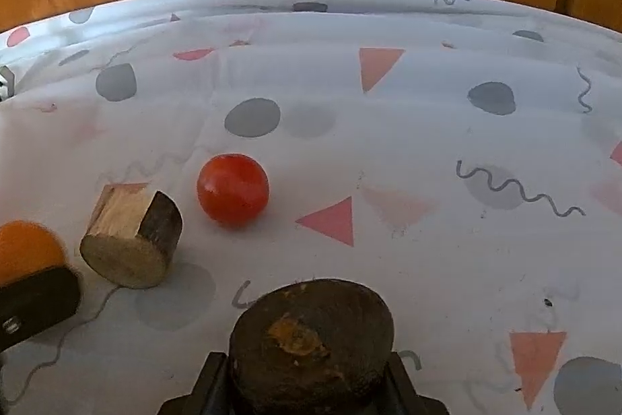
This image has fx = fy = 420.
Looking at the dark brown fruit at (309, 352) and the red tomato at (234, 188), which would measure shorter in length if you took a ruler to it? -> red tomato
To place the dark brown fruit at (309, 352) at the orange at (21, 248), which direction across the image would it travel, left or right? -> left
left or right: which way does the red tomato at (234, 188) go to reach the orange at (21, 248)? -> left
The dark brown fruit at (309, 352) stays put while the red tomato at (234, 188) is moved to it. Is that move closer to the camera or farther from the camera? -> closer
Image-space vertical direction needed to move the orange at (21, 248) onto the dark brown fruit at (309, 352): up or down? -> down
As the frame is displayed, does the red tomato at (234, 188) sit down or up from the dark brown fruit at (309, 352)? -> up
